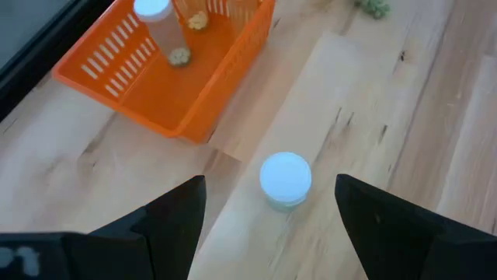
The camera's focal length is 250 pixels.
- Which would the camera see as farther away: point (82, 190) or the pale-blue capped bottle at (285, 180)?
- Point (82, 190)
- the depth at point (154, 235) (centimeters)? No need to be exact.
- 6 cm
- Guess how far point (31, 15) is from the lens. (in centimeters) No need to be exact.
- 27 cm
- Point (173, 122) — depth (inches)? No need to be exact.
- 8 in
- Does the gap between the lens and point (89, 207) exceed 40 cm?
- No
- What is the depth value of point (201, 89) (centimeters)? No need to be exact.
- 22 cm
